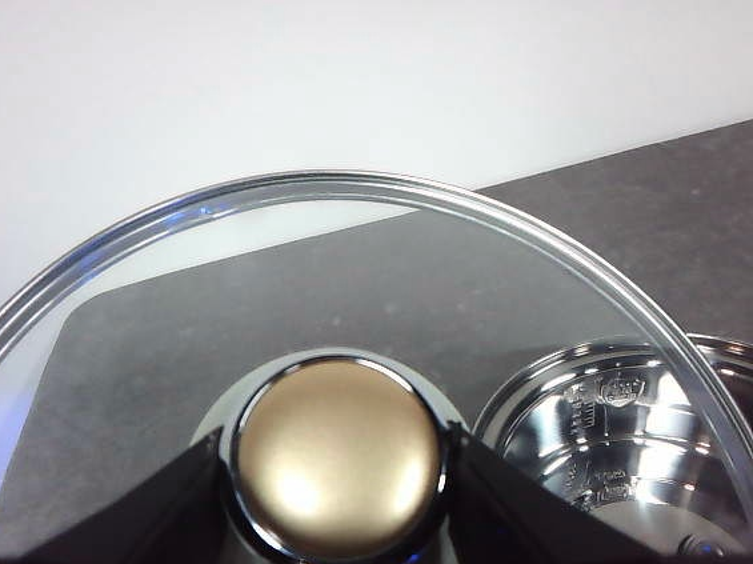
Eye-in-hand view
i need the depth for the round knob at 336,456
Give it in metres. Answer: 0.105 metres
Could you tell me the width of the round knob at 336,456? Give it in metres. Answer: 0.035 metres
